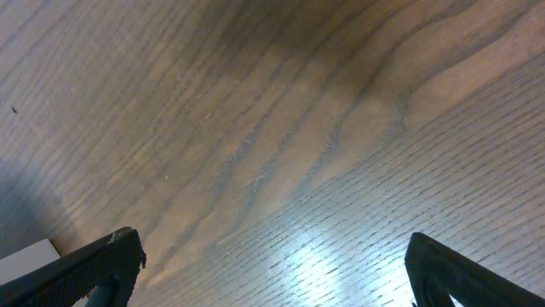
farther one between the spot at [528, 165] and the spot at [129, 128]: the spot at [129, 128]
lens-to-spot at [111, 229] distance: 22 cm
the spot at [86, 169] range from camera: 21 cm
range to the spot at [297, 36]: 16 cm
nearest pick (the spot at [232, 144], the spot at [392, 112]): the spot at [392, 112]
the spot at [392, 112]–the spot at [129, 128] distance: 17 cm
